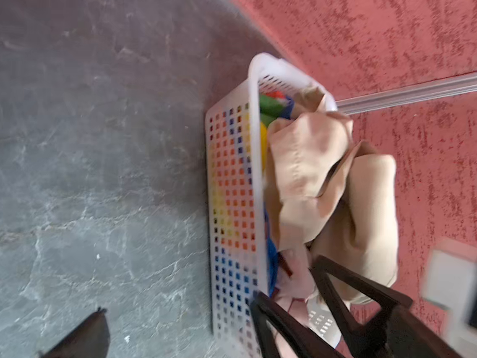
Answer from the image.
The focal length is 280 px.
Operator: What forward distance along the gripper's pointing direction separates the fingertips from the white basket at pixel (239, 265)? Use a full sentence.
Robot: Counting only the direction the gripper points, the white basket at pixel (239, 265) is ahead of the jaw tips by 16.3 centimetres.
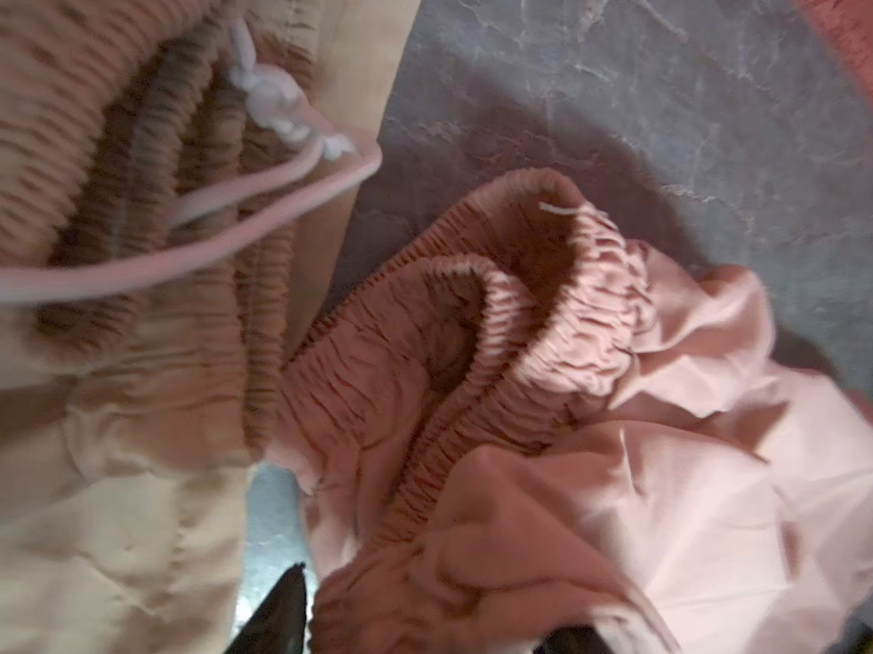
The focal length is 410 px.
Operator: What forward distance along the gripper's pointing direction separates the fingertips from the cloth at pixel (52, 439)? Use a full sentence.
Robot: Counting only the direction the gripper points, the cloth at pixel (52, 439) is ahead of the jaw tips by 1.3 centimetres.
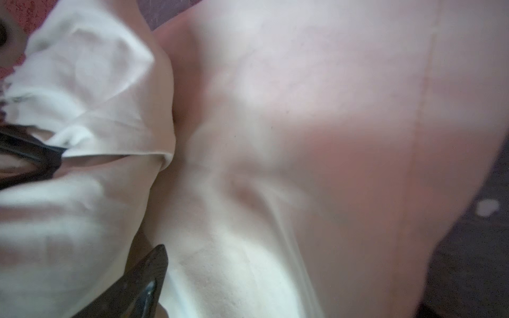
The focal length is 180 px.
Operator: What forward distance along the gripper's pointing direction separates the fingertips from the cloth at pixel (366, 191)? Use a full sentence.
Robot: Counting only the direction the gripper points, the cloth at pixel (366, 191) is ahead of the jaw tips by 1.3 centimetres.
